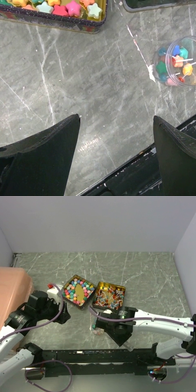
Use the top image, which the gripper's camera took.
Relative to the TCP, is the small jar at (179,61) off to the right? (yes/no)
Yes
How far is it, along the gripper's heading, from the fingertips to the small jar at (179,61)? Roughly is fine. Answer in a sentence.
The approach-axis offset between the TCP and the small jar at (179,61) is 15 centimeters.
